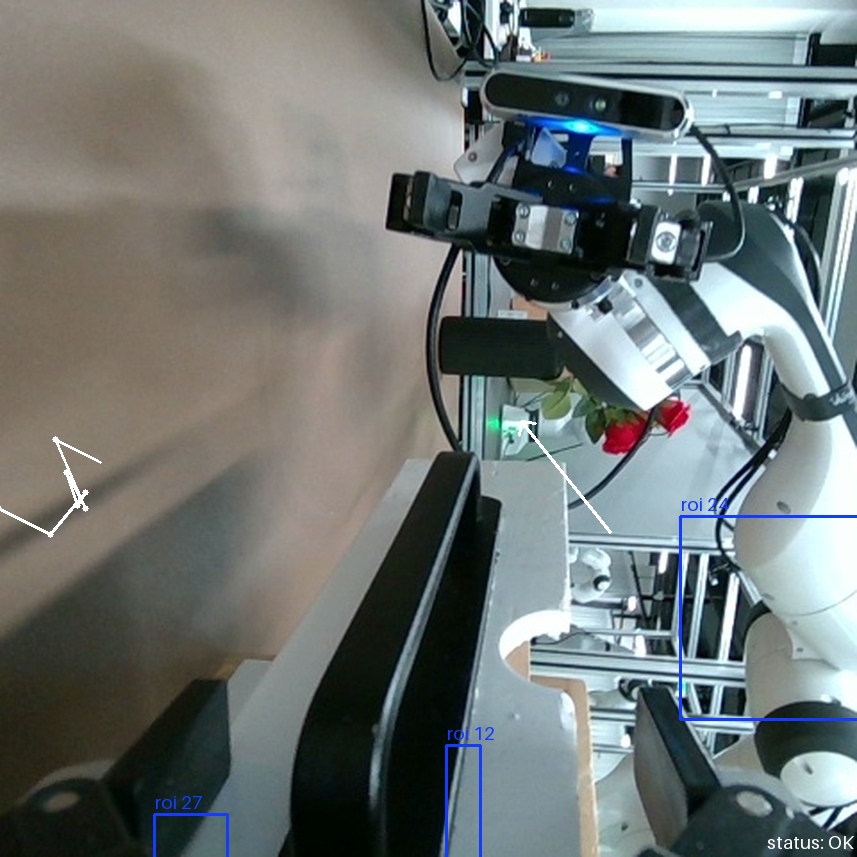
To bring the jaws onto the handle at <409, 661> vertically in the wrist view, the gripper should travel 1.5 cm up.
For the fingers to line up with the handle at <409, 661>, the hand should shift 0.4 cm to the left.
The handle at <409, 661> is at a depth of 14.9 cm.
